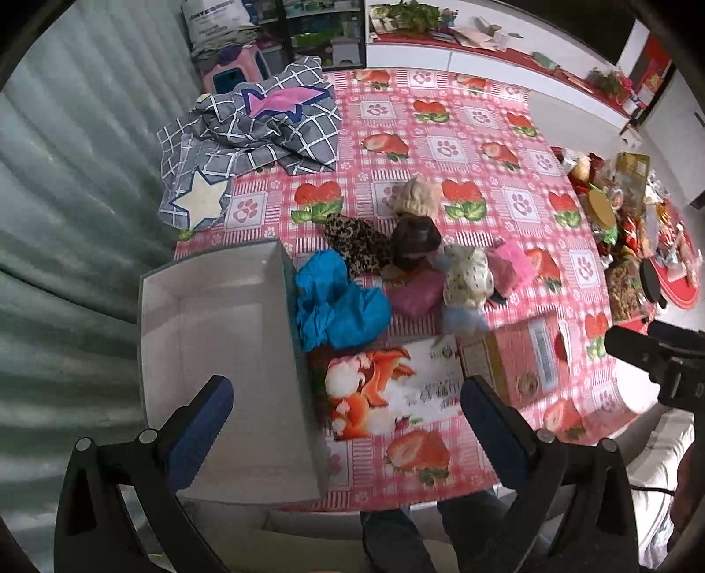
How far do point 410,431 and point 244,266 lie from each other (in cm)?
30.5

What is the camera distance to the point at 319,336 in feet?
0.95

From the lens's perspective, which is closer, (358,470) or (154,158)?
(358,470)

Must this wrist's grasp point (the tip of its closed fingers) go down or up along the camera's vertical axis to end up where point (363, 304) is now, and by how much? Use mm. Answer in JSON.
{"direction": "up", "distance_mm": 31}

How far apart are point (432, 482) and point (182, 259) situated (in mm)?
420

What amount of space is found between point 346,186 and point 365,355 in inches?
10.94

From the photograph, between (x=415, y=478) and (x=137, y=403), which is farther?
(x=137, y=403)

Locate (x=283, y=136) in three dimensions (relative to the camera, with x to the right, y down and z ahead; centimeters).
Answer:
(-10.9, -28.6, 40.1)

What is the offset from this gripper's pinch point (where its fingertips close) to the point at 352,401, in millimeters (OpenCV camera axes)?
(7, 69, 135)

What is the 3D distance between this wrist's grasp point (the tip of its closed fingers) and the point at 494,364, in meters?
0.15

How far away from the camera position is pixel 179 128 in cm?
47.0

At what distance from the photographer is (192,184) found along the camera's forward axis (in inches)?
15.01

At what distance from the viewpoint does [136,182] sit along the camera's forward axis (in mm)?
667

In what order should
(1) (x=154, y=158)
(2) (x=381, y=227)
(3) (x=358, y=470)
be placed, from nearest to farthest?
1. (3) (x=358, y=470)
2. (2) (x=381, y=227)
3. (1) (x=154, y=158)

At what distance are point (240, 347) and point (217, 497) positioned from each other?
0.20m

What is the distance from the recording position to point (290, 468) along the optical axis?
296 millimetres

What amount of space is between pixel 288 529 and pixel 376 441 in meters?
0.77

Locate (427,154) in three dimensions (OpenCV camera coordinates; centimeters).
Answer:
(14.9, -26.8, 43.1)

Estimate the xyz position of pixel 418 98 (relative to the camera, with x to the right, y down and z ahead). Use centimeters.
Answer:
(16.7, -46.3, 47.8)

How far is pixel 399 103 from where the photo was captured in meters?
0.48

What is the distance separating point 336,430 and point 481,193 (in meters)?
0.43

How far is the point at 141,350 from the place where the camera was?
257 millimetres

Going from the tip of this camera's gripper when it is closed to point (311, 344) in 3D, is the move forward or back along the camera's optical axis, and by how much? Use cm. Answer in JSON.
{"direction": "forward", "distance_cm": 15.4}

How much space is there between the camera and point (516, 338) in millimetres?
193

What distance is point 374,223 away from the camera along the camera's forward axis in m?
0.39

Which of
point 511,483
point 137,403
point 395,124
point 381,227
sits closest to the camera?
point 511,483

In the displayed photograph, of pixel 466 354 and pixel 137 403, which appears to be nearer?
pixel 466 354
